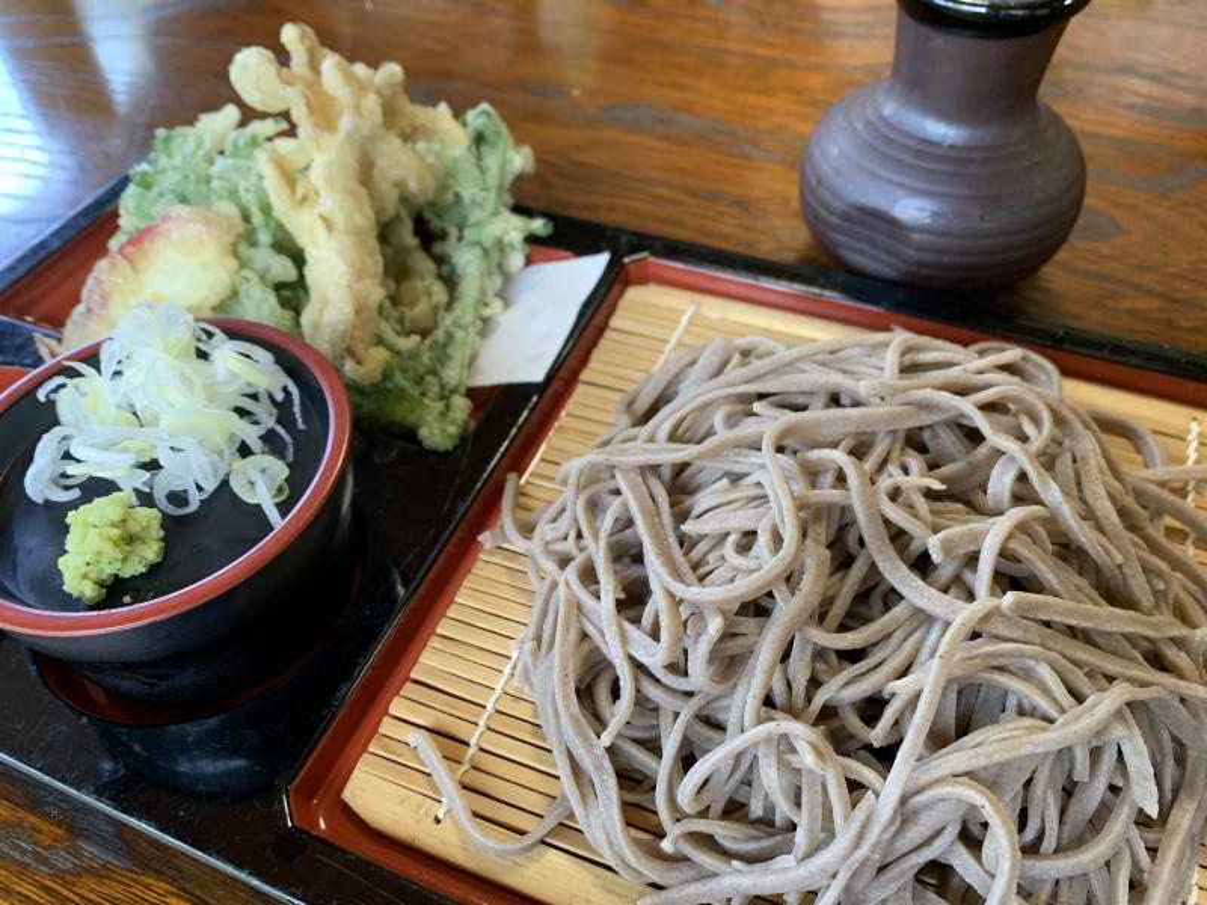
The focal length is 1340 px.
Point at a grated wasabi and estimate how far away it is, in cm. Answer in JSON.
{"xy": [109, 545], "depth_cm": 31.7}
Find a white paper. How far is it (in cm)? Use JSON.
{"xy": [534, 320], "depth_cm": 43.4}
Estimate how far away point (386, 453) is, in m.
0.400
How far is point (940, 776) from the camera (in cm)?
29.7
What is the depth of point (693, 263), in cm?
43.9
